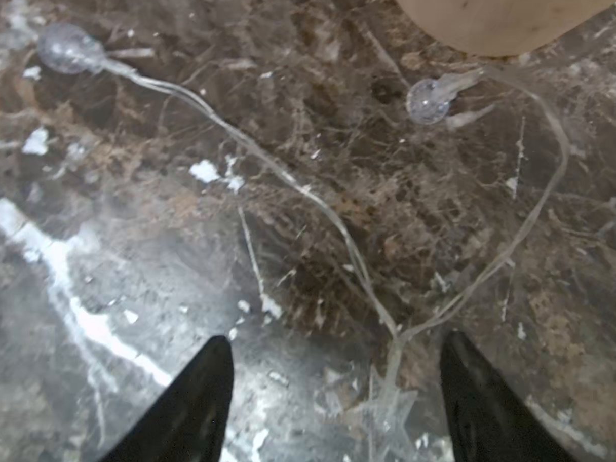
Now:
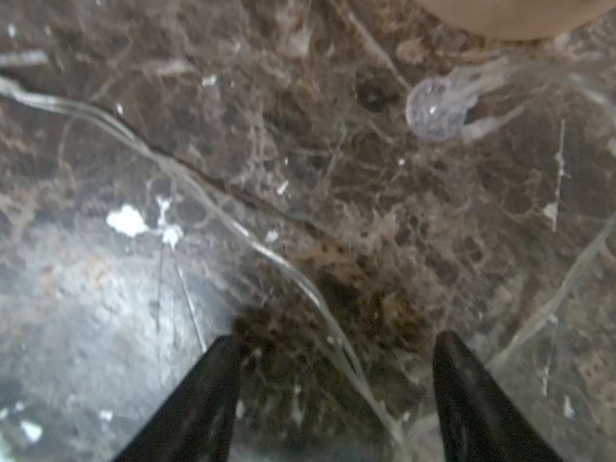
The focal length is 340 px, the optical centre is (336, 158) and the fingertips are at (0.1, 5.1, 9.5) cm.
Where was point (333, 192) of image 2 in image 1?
[351, 160]
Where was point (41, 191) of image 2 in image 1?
[146, 146]
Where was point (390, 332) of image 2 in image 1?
[389, 264]
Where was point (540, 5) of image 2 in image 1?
[501, 32]
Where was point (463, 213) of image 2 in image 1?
[446, 180]
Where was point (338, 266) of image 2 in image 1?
[353, 213]
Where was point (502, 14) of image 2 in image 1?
[476, 37]
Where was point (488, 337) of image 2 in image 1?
[462, 273]
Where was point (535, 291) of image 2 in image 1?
[498, 241]
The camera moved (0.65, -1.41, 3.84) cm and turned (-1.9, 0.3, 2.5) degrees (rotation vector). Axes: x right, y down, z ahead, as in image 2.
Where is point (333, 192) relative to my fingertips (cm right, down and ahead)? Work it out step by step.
In image 1: (351, 160)
Lens distortion: small
Corrected for the turn = (351, 160) rotated by (1.9, -0.3, -2.5) degrees = (349, 148)
Shift in y = 148 - 192 = -44 px
Pixels from centre = 148 - 158 = -10 px
Depth = (focal length × move down - pixels from centre × move ahead) / shift = (340 × (-1.41) - (-10) × 3.84) / (-44) = (-479.4 - (-38.4)) / (-44) = -441 / (-44) = 10.0 cm
Right of the camera = (x - centre x) × depth / focal length = (333 - 336) × 10.0 / 340 = -0.1 cm
Down from the camera = (y - centre y) × depth / focal length = (192 - 158) × 10.0 / 340 = 1.0 cm
From the fingertips = (right, down, depth) - fingertips = (-0.1, 1.0, 10.0) - (0.1, 5.1, 9.5) = (-0.2, -4.1, 0.5) cm
Between the fingers? no
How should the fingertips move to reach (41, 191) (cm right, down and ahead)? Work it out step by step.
In image 1: (146, 146)
Lens distortion: small
Corrected for the turn = (146, 146) rotated by (1.9, -0.3, -2.5) degrees = (143, 143)
Shift in x = 143 - 41 = 102 px
Pixels from centre = 143 - 336 = -193 px
Depth = (focal length × move right - pixels from centre × move ahead) / shift = (340 × 0.65 - (-193) × 3.84) / 102 = (221 - (-741.12)) / 102 = 962.12 / 102 = 9.4 cm
Right of the camera = (x - centre x) × depth / focal length = (41 - 336) × 9.4 / 340 = -8.2 cm
Down from the camera = (y - centre y) × depth / focal length = (191 - 158) × 9.4 / 340 = 0.9 cm
From the fingertips = (right, down, depth) - fingertips = (-8.2, 0.9, 9.4) - (0.1, 5.1, 9.5) = (-8.3, -4.2, -0.1) cm
Between the fingers? no
